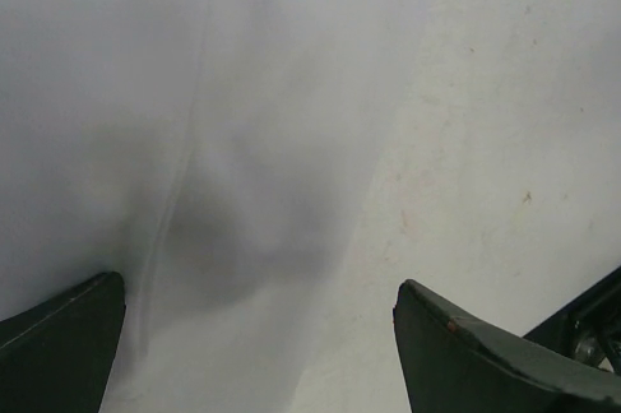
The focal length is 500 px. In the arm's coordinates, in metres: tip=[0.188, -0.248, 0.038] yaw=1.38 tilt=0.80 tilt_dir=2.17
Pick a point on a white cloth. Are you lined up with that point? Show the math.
White cloth: pixel (154, 100)
Where the gripper would land, going straight down: (214, 259)
Offset right in the image ≈ -0.017 m
Offset up in the image ≈ 0.054 m
Image right, in the arm's axes = (cos(yaw), sin(yaw)) = (cos(1.38), sin(1.38)) = (0.190, 0.982)
Image up, in the arm's axes = (-sin(yaw), cos(yaw)) = (-0.982, 0.190)
Move = offset right · image right + offset up · image up = -0.017 · (0.190, 0.982) + 0.054 · (-0.982, 0.190) = (-0.056, -0.006) m
Goal = tip + move = (0.188, -0.248) + (-0.056, -0.006) = (0.132, -0.254) m
Length of the move = √((-0.056)² + (-0.006)²) = 0.056 m
Lined up (within 0.02 m)? 0.056 ≥ 0.02, so no
